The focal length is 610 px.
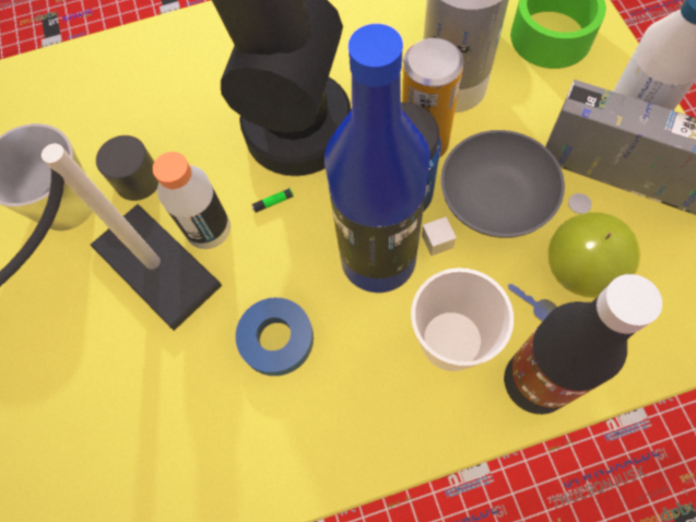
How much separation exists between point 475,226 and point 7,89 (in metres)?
0.568

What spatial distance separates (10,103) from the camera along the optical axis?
0.707 metres

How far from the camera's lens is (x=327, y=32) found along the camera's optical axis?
21.47 inches

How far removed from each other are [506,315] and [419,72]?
0.726 ft

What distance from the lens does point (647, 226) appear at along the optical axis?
1.989 ft

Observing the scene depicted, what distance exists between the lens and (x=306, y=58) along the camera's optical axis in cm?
52.3

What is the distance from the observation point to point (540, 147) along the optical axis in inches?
23.96

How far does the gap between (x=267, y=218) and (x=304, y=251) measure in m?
0.055

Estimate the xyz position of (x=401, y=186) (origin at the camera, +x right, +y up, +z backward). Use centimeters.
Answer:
(3.7, 5.1, -41.6)

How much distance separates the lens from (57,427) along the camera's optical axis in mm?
561

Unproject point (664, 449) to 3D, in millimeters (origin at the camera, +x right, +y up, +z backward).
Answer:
(585, -348, -1127)

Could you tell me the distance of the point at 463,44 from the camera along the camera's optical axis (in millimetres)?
571

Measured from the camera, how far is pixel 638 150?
0.562 meters

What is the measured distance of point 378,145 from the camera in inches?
15.30

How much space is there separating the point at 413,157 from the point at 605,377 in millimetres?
197

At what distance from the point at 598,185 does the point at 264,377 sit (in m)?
0.388

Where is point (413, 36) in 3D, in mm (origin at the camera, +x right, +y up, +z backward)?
(77, 264, -713)

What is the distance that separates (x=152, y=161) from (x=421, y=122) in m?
0.285
